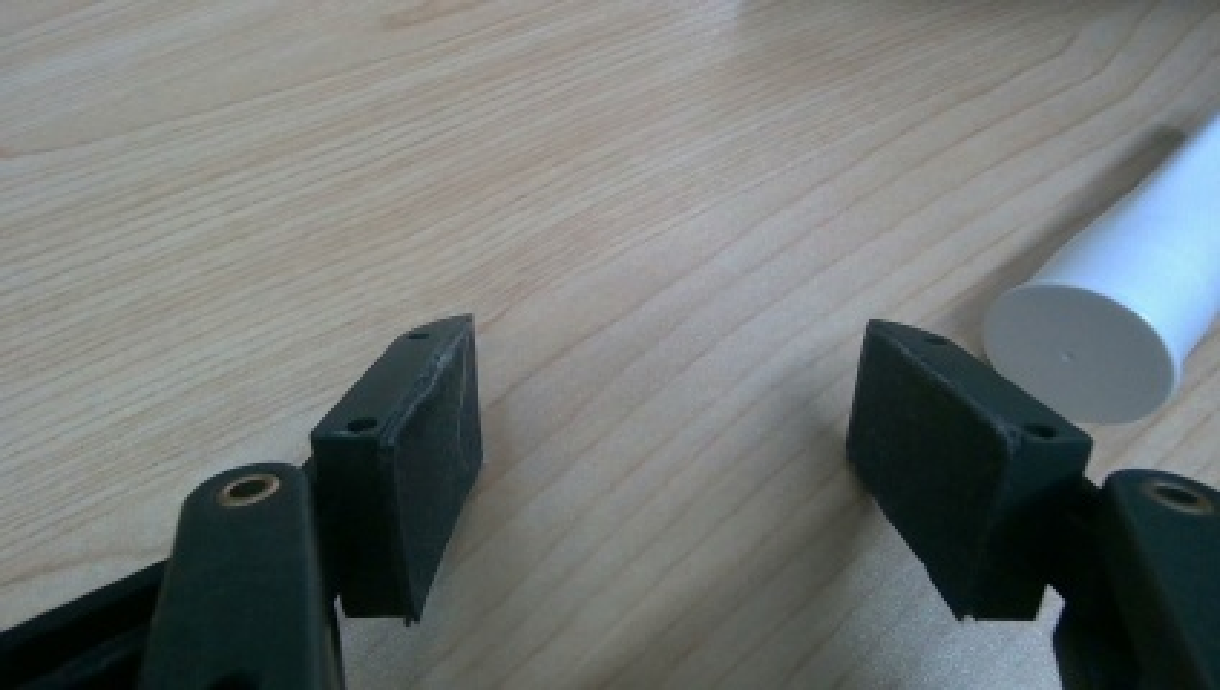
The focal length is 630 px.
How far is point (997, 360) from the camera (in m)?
0.103
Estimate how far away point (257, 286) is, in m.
0.121
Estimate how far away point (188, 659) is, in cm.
4.5
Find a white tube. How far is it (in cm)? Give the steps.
Pixel: (1137, 271)
Edge pixels: (1091, 223), (1195, 346)
Span in pixels = √((1195 - 1091)² + (346 - 223)²) = 161 px
Physical span ≈ 2.5 cm
Depth = focal length × physical span / span in pixels = 630 × 2.5 / 161 = 9.8 cm
